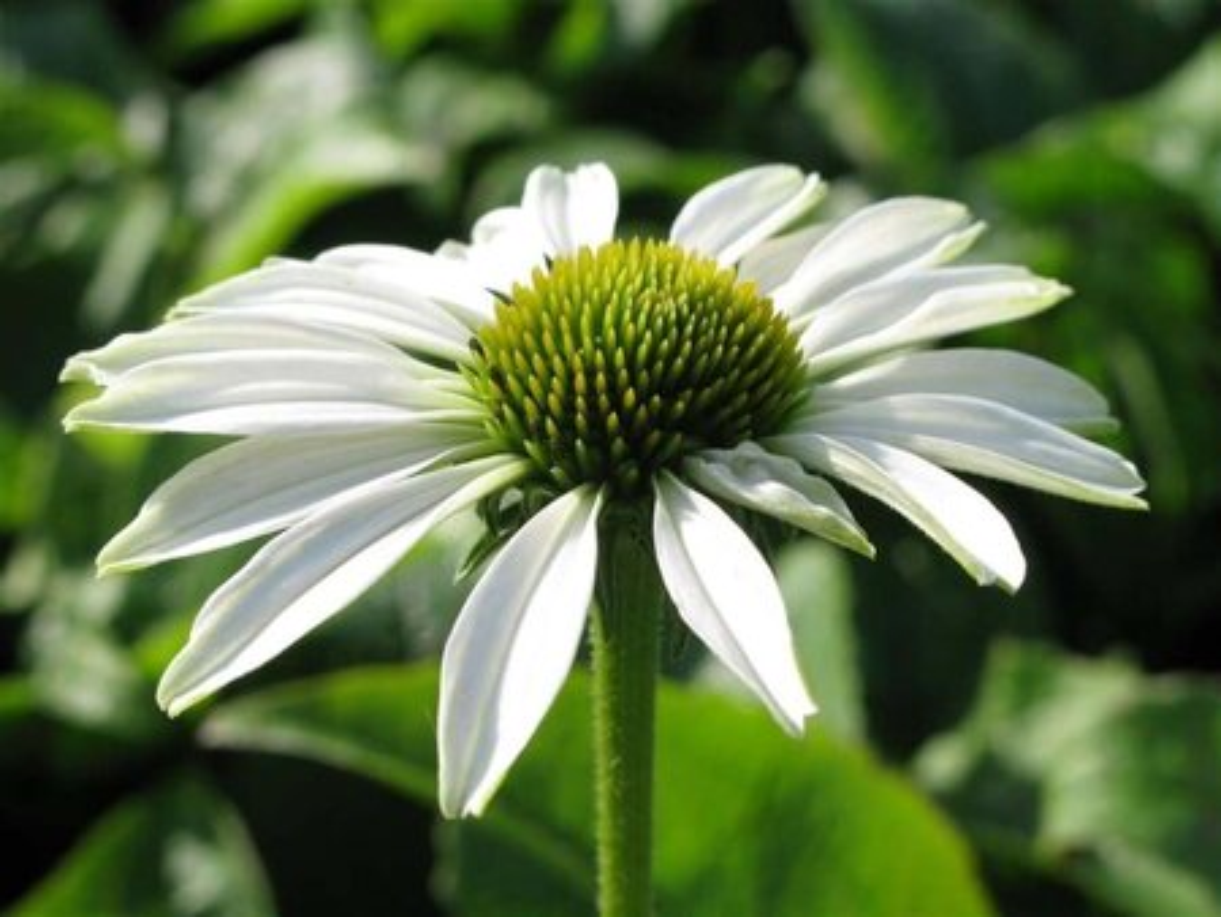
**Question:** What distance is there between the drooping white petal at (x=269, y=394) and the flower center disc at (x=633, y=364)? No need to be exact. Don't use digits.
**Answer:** four centimetres

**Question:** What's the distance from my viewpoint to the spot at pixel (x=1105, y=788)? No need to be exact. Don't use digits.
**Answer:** fifty-four centimetres

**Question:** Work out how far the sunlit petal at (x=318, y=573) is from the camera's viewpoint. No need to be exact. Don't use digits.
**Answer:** thirty-three centimetres

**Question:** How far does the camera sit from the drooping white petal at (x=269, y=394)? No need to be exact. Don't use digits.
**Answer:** thirty-four centimetres

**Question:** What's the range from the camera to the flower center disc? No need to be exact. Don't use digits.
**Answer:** thirty-seven centimetres

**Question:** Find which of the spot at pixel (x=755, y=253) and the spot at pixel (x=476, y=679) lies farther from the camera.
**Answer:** the spot at pixel (x=755, y=253)

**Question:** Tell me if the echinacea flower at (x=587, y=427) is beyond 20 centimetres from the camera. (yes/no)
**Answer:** yes

